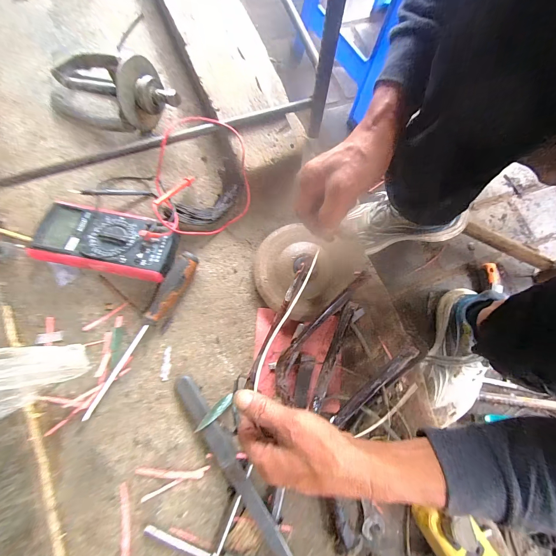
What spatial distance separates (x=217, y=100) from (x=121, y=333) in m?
0.367

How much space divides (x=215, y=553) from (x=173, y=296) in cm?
31.4

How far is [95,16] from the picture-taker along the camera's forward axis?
55.3cm

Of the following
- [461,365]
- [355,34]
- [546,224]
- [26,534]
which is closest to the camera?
[26,534]

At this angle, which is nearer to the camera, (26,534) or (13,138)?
(26,534)

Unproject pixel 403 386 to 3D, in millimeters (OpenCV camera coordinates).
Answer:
(184, 158, 428)

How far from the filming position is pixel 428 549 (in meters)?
0.372

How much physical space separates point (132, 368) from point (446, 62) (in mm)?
473

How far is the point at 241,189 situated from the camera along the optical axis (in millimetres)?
441

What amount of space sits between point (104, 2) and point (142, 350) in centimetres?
66.9

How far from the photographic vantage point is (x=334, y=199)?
1.039 feet

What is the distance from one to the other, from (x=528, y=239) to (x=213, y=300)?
74.2 cm

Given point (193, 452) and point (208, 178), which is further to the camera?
point (208, 178)

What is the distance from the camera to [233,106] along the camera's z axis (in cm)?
43.2

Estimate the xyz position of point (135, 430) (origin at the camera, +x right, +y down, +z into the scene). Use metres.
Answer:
(-0.185, 0.198, 0.380)

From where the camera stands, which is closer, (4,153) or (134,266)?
(134,266)

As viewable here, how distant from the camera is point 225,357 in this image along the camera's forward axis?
406 millimetres

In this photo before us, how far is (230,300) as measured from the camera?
426 millimetres

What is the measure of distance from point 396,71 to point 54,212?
0.462 meters

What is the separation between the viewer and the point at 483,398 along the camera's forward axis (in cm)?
58.1

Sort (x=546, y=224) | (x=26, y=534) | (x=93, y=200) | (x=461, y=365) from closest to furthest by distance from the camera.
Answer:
(x=26, y=534)
(x=93, y=200)
(x=461, y=365)
(x=546, y=224)

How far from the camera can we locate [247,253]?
44.3cm

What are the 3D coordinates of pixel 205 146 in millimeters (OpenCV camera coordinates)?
(-118, -214, 479)
